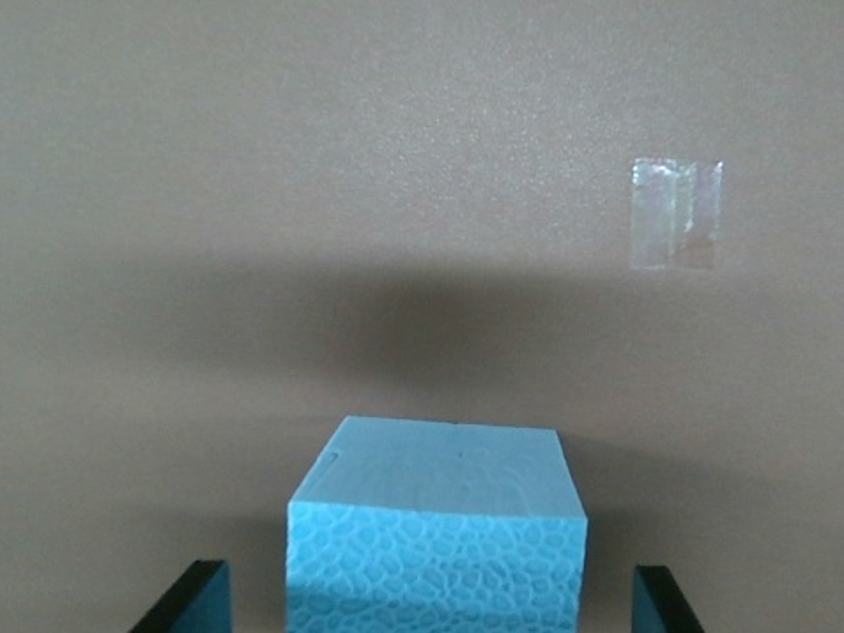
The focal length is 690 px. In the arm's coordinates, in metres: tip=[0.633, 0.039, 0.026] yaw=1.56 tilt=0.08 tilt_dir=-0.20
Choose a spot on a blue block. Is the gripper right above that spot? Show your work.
Blue block: pixel (437, 549)
Going straight down, the gripper lands at: (433, 577)
Offset right in the image: about 0.003 m
Offset up in the image: about 0.019 m
Image right, in the arm's axes = (cos(yaw), sin(yaw)) = (cos(1.56), sin(1.56)) = (0.011, 1.000)
Image up, in the arm's axes = (-sin(yaw), cos(yaw)) = (-1.000, 0.011)
Move = offset right * image right + offset up * image up = 0.003 * (0.011, 1.000) + 0.019 * (-1.000, 0.011) = (-0.019, 0.003) m
Target = tip + move = (0.633, 0.039) + (-0.019, 0.003) = (0.614, 0.042) m
Length of the move = sqrt((-0.019)^2 + 0.003^2) = 0.019 m
Lined up (within 0.02 m)? 0.019 < 0.02, so yes
